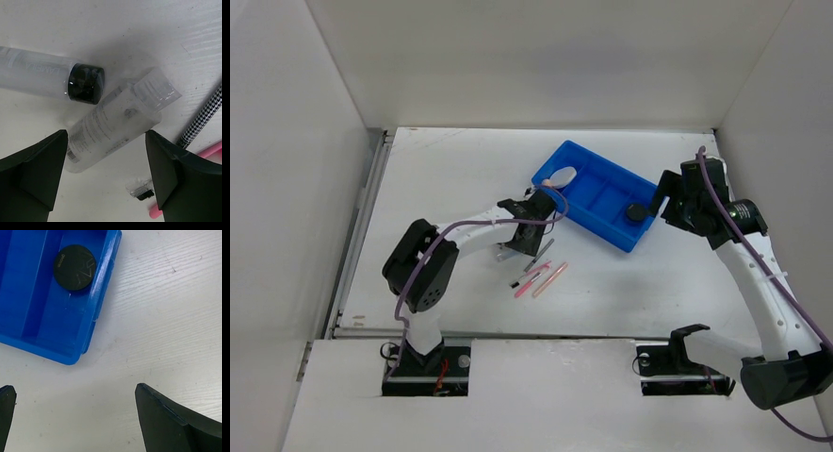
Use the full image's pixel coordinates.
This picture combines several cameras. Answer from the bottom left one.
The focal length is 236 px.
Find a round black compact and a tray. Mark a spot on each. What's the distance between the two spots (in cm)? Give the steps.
Round black compact: pixel (75, 267), depth ≈ 32.6 cm
Tray: pixel (100, 292), depth ≈ 27.3 cm
Difference in the image plane ≈ 5.8 cm
Depth difference = 32.6 - 27.3 = 5.3 cm
Straight-line distance = sqrt(difference in the image plane^2 + depth difference^2) = sqrt(5.8^2 + 5.3^2) = 7.9 cm
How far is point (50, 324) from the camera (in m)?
0.373
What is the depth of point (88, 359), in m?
0.372
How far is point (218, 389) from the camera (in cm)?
34.0
